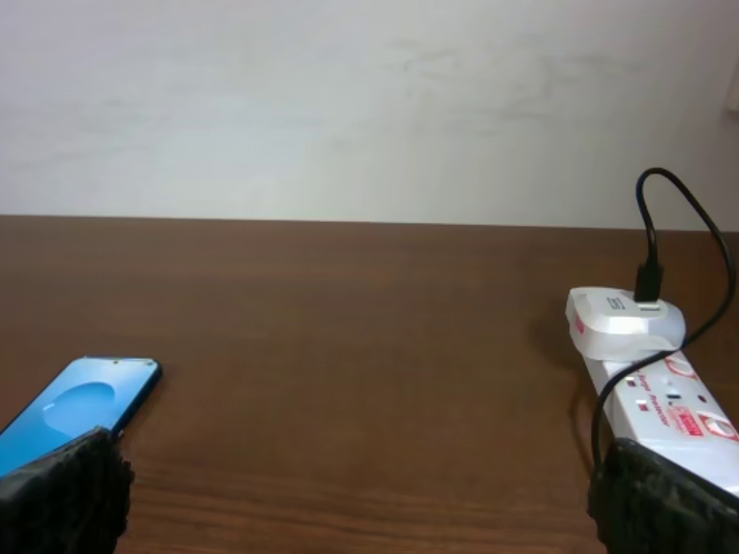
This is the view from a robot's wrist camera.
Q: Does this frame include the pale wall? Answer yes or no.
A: Yes
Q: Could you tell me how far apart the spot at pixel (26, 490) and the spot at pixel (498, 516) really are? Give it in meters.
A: Straight line: 0.260 meters.
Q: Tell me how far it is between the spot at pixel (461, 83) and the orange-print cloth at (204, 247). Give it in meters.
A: I'd need a view that shows the orange-print cloth, and this one doesn't.
